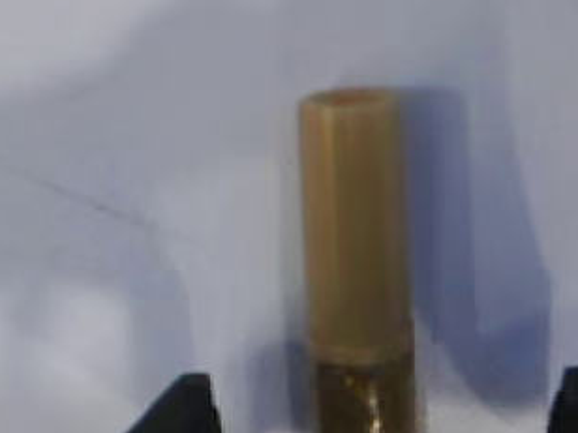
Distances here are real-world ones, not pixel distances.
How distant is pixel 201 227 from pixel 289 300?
15mm

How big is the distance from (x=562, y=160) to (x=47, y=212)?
0.218ft

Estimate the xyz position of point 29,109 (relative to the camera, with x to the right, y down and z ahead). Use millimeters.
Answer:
(-32, -13, 119)

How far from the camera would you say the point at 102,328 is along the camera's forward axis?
12.8 centimetres

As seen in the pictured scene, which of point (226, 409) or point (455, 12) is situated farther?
point (226, 409)

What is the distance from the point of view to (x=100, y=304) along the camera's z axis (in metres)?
0.127

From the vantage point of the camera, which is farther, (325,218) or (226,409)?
(226,409)

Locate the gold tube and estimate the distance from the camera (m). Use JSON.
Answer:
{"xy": [368, 430], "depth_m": 0.117}

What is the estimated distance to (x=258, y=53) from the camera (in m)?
0.114

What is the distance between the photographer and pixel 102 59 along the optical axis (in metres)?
0.116

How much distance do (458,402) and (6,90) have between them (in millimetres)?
72

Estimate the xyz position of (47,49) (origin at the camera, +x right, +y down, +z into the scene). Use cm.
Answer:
(-2.9, -2.0, 11.6)

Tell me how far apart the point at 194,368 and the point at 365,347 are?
0.028 m

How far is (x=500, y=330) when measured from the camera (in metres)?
0.123

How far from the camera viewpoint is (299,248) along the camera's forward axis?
12.1 cm

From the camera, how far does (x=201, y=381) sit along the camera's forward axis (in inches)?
4.54

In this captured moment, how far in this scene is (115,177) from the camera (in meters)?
0.121
